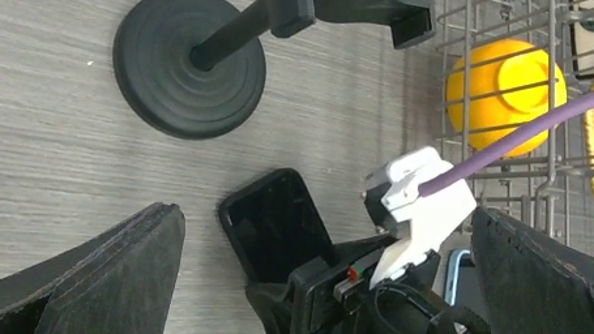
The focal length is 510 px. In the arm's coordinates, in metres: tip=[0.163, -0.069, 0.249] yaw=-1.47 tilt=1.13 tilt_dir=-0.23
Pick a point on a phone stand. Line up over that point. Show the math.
Phone stand: pixel (189, 69)
Spot straight below the gripper: (125, 222)
Offset right in the image ≈ 0.034 m
Offset up in the image ≈ 0.107 m
Image right, in the arm's axes = (cos(yaw), sin(yaw)) = (cos(-1.47), sin(-1.47)) = (0.101, -0.995)
Image up, in the arm's axes = (-sin(yaw), cos(yaw)) = (0.995, 0.101)
Move = offset right · image right + offset up · image up = 0.034 · (0.101, -0.995) + 0.107 · (0.995, 0.101) = (0.110, -0.023) m
New position = tip + move = (0.163, -0.069) + (0.110, -0.023) = (0.273, -0.092) m
Length of the move = √(0.110² + (-0.023)²) = 0.112 m
Lined up before the move (within 0.02 m)? 0.112 ≥ 0.02, so no
